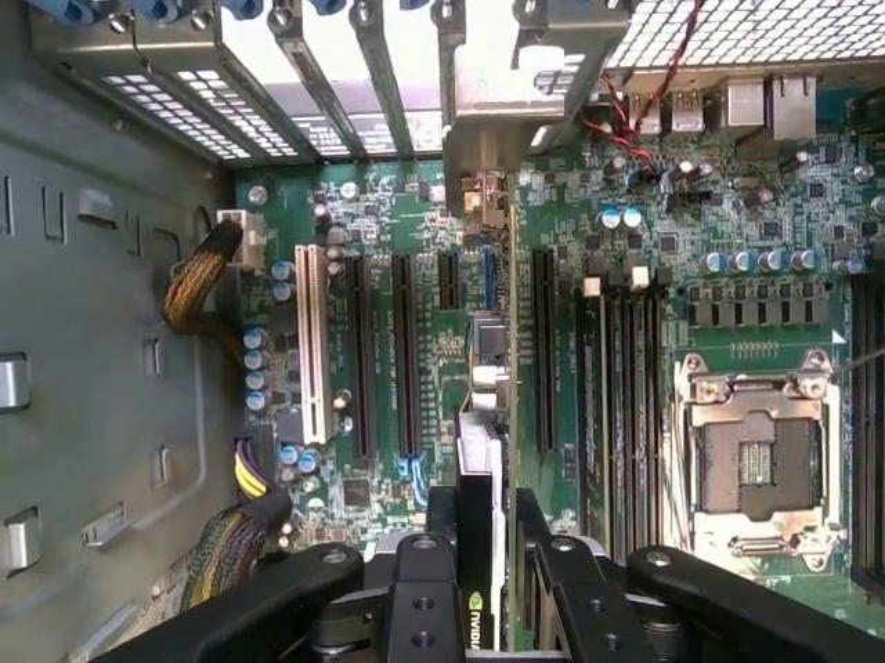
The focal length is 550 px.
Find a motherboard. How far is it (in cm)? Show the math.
Location: (671, 293)
Edges: (246, 382), (851, 382)
Apparent size = 851 - 246 = 605 px
True size ≈ 26.9 cm
Distance = focal length · true size / apparent size = 550 · 26.9 / 605 = 24.5 cm
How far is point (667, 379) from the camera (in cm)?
24.3
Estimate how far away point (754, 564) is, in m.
0.247
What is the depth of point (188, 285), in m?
0.178
